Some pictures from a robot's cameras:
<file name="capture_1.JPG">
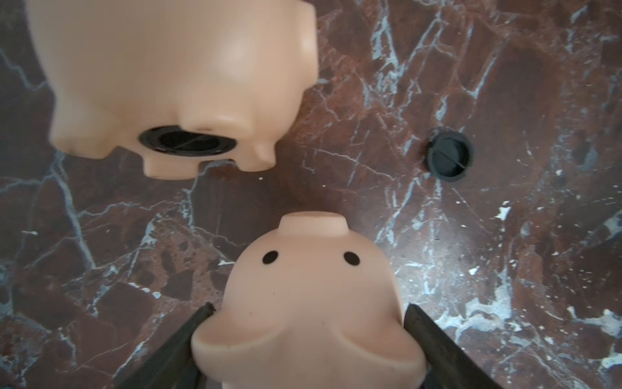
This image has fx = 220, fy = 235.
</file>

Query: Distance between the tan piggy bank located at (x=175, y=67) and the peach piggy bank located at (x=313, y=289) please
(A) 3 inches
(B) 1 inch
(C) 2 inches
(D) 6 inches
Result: (A)
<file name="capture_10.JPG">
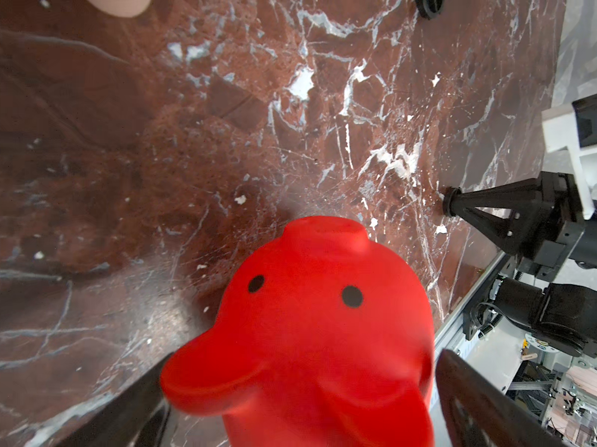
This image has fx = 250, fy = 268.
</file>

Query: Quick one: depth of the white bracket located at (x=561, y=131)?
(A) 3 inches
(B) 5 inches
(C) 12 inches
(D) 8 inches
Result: (D)
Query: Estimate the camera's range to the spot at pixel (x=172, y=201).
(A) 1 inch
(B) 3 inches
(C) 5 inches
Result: (C)
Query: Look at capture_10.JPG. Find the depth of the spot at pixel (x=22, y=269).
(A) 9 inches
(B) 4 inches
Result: (B)
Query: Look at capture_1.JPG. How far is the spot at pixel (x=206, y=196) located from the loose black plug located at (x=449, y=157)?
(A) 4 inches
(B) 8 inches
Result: (B)
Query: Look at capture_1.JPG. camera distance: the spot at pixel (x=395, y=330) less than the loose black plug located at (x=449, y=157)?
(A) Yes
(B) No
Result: (A)
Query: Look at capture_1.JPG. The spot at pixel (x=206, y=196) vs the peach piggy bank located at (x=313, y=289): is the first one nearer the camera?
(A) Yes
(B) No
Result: (B)
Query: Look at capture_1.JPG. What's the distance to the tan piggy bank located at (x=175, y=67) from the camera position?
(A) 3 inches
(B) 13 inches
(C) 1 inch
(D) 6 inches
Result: (A)
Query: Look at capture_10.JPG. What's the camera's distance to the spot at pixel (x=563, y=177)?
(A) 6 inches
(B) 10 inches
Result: (B)
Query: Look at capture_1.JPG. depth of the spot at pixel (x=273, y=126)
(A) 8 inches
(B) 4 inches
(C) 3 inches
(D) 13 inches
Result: (B)
